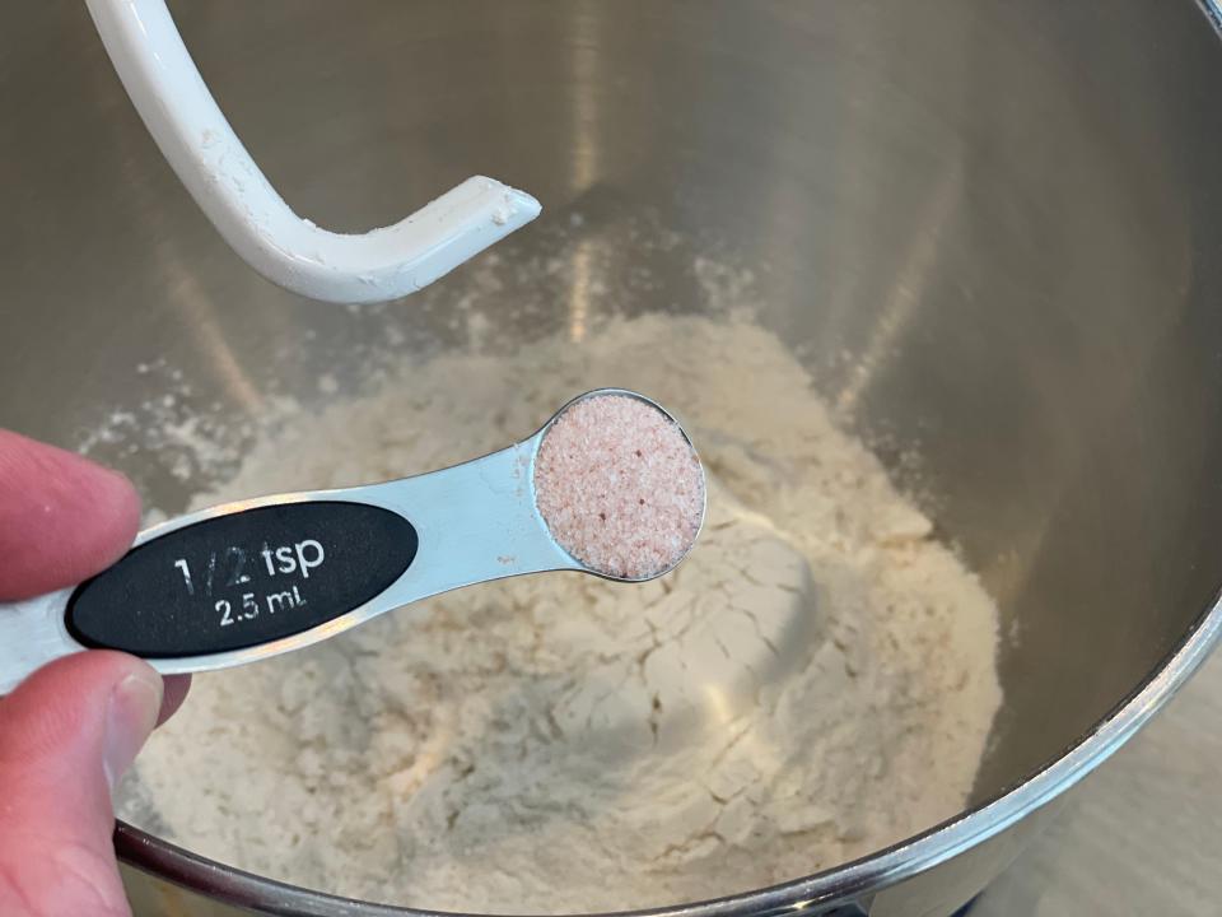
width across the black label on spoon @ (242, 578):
1.5 cm.
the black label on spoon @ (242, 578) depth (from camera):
20.4 cm.
